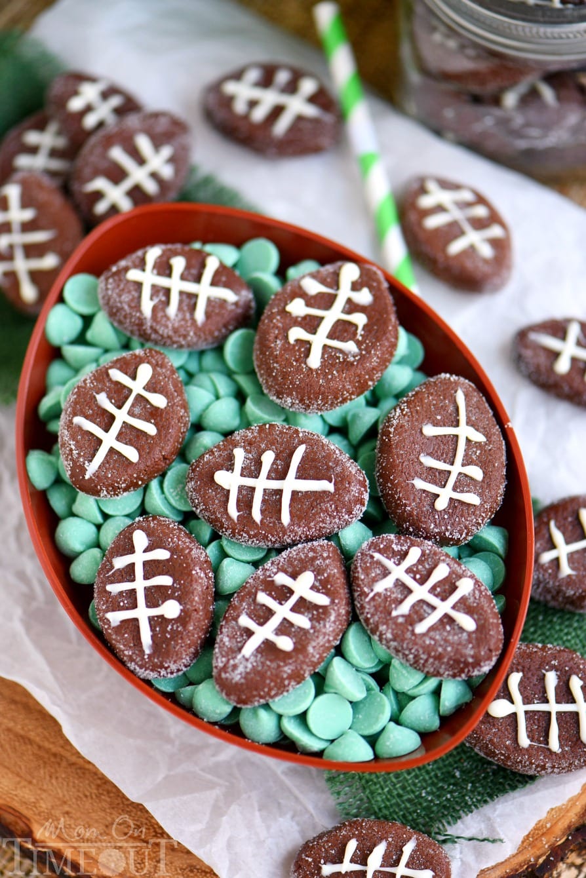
The breadth of the red bowl located at 434,362 is about 12.4 cm.
The distance from the red bowl located at 434,362 to the football-shaped cookie located at 276,485 is 6.4 cm.
At its longest, the football-shaped cookie located at 276,485 measures roughly 4.3 cm.
The football-shaped cookie located at 276,485 measures 2.9 cm across.
